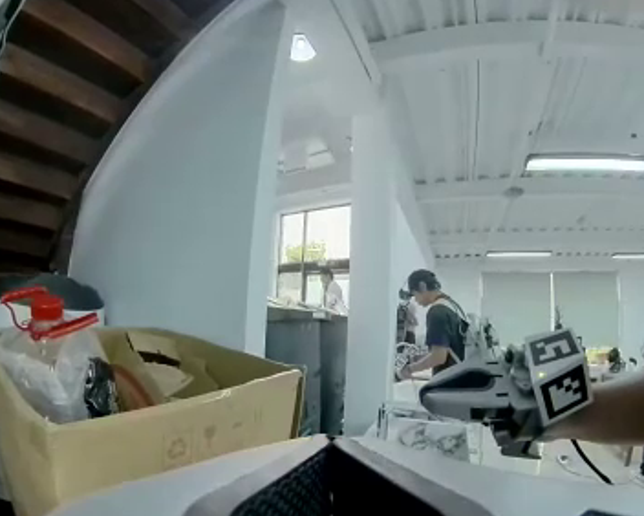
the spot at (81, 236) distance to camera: 159.3 cm
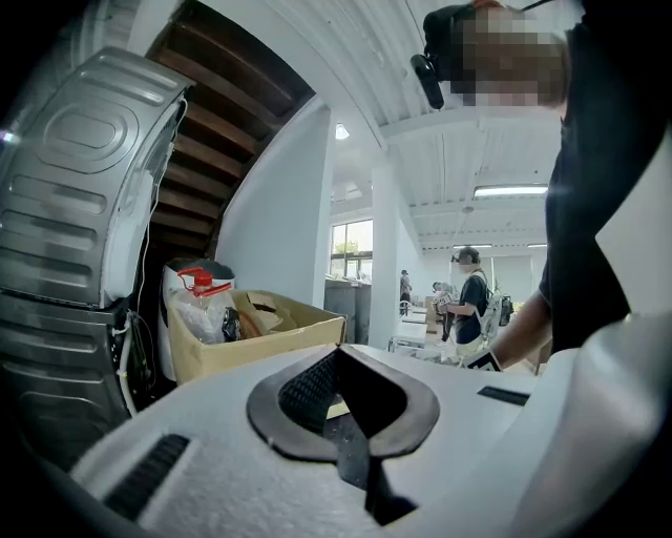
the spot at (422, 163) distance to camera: 176.3 cm
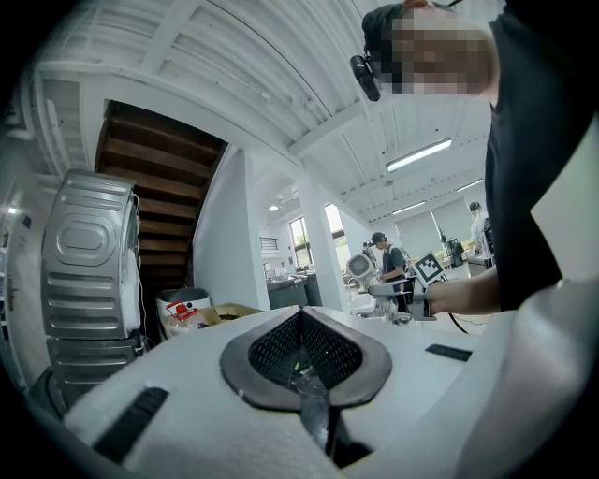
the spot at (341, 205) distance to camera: 313.6 cm
